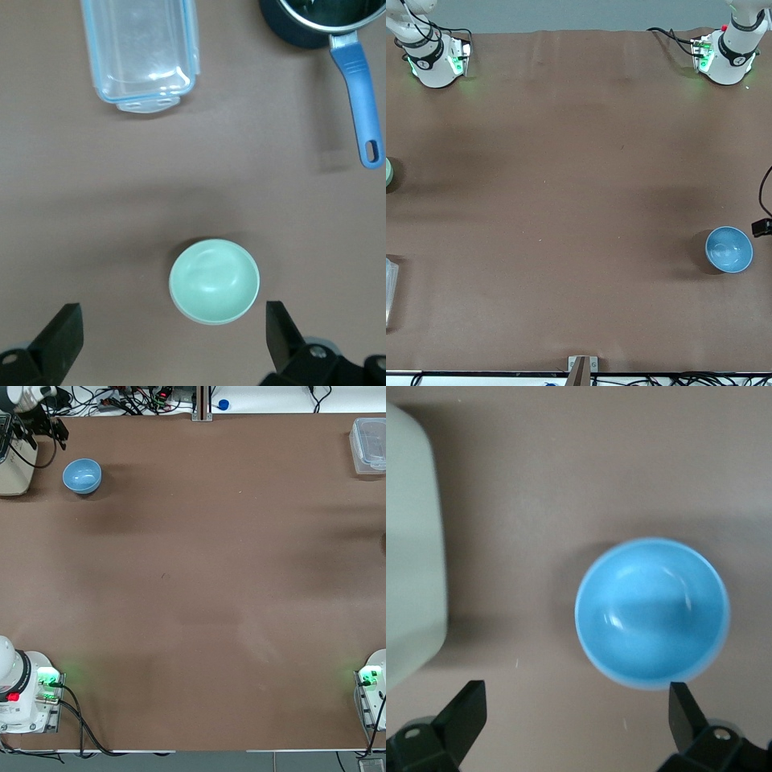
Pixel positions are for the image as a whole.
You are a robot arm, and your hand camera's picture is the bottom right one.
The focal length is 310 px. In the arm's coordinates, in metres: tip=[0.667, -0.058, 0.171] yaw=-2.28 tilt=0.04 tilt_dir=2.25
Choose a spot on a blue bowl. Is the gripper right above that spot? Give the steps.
Blue bowl: pixel (651, 612)
Where the gripper would land: (586, 633)
Offset right in the picture ≈ 0.065 m
Offset up in the picture ≈ 0.011 m
Picture right, in the arm's axes = (cos(yaw), sin(yaw)) = (cos(-2.28), sin(-2.28)) = (-0.651, -0.759)
Picture up, in the arm's axes = (-sin(yaw), cos(yaw)) = (0.759, -0.651)
Move = offset right · picture right + offset up · picture up = 0.065 · (-0.651, -0.759) + 0.011 · (0.759, -0.651) = (-0.034, -0.056) m
New position = tip + move = (0.667, -0.058) + (-0.034, -0.056) = (0.633, -0.114) m
Distance to move = √((-0.034)² + (-0.056)²) = 0.066 m
Lined up (within 0.02 m)? 0.066 ≥ 0.02, so no
